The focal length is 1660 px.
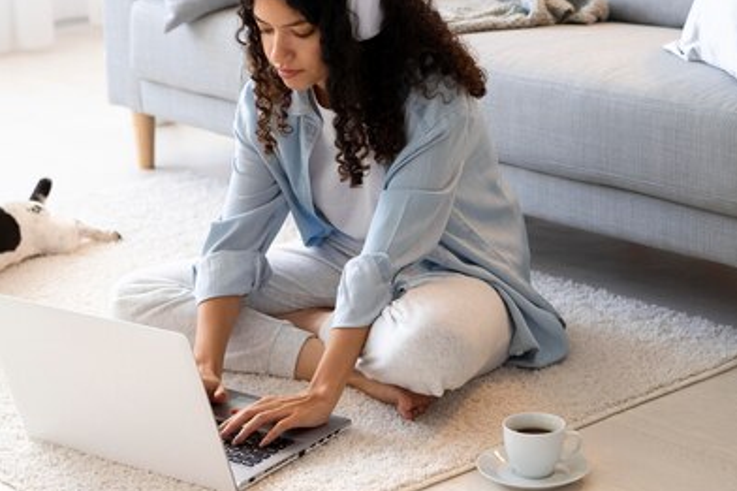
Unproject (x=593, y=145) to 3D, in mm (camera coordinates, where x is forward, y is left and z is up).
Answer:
(2926, -392, 174)

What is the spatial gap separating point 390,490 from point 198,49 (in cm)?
175

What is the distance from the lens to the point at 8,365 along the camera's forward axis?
94.9 inches

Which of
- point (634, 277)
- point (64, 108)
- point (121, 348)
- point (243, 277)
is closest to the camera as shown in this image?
point (121, 348)

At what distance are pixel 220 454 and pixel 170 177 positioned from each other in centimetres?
187

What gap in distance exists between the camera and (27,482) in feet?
7.63

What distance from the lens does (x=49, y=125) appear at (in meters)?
4.64

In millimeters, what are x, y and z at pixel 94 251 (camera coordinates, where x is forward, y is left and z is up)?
(3435, 569, -12)

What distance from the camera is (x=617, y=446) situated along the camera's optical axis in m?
2.41

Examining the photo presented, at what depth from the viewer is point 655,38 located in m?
3.24

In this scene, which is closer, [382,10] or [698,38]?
[382,10]

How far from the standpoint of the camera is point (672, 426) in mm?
2478

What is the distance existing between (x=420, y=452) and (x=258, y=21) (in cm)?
65

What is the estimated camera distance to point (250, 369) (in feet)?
8.85

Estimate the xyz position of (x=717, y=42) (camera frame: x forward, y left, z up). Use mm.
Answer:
(2889, -599, 349)

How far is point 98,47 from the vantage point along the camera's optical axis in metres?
5.79

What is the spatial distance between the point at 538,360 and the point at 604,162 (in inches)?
16.8

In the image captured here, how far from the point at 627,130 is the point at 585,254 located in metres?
0.50

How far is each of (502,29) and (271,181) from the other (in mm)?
934

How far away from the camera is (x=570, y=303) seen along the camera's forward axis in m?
3.00

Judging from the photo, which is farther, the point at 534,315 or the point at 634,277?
the point at 634,277

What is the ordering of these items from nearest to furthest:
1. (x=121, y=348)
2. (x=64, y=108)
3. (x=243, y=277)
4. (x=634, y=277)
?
1. (x=121, y=348)
2. (x=243, y=277)
3. (x=634, y=277)
4. (x=64, y=108)

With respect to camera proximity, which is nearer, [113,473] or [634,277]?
[113,473]
